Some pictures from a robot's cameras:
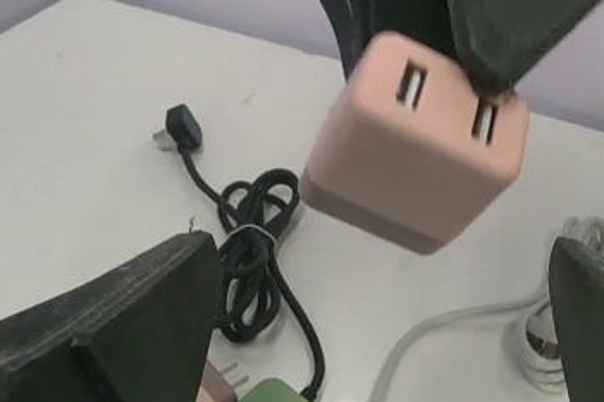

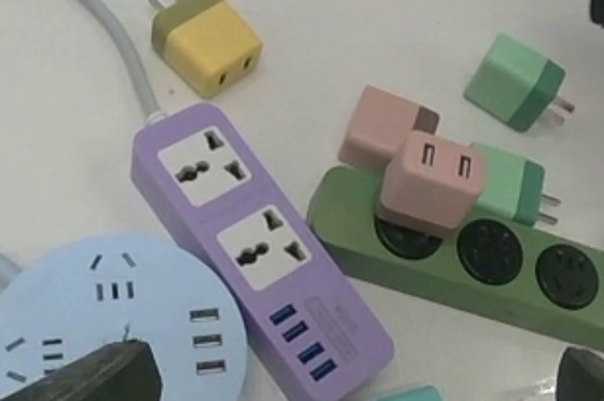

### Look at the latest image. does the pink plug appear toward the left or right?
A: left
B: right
B

